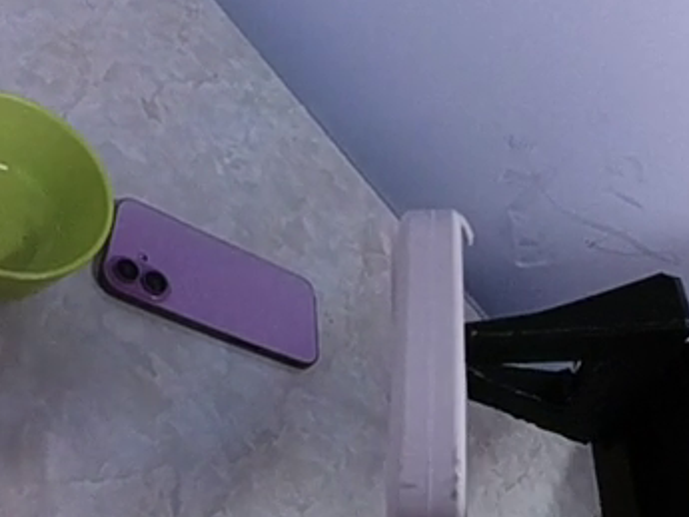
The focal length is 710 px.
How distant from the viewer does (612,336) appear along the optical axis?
189 millimetres

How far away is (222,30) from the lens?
620mm

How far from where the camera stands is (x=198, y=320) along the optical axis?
396mm

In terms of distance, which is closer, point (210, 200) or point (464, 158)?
point (210, 200)

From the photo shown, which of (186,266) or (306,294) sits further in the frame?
(306,294)

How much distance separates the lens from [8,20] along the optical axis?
1.443ft

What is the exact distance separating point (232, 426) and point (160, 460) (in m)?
0.052

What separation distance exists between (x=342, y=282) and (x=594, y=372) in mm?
329

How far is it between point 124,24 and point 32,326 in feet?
0.976

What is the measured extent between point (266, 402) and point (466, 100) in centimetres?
36.8

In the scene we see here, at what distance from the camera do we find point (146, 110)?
486 millimetres

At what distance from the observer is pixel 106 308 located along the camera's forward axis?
368 mm

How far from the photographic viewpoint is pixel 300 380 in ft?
1.413

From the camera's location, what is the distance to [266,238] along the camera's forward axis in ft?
1.608

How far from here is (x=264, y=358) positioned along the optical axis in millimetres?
423

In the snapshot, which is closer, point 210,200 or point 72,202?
point 72,202

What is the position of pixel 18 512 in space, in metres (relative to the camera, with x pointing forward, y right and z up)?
(0.270, -0.141, -0.110)

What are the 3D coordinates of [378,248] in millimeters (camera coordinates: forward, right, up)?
(576, 28, 8)

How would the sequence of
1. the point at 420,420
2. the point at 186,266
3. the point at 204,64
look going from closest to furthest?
the point at 420,420, the point at 186,266, the point at 204,64

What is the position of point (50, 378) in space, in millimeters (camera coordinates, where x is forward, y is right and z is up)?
(320, -142, -59)

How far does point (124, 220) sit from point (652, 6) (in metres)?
0.452

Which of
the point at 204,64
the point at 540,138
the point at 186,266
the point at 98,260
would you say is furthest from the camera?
the point at 540,138
